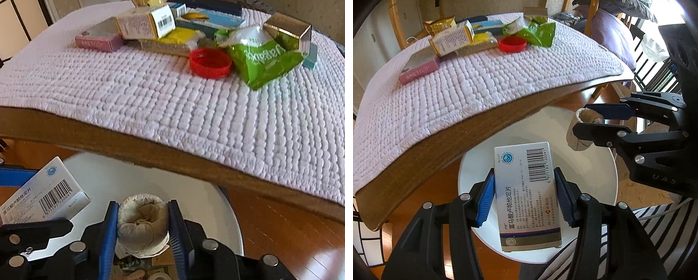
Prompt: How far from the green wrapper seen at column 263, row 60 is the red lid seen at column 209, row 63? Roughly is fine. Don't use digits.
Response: six centimetres

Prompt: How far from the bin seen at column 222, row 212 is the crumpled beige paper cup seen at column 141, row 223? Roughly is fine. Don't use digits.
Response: thirteen centimetres

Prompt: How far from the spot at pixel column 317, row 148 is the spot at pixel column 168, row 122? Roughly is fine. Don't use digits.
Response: fourteen centimetres

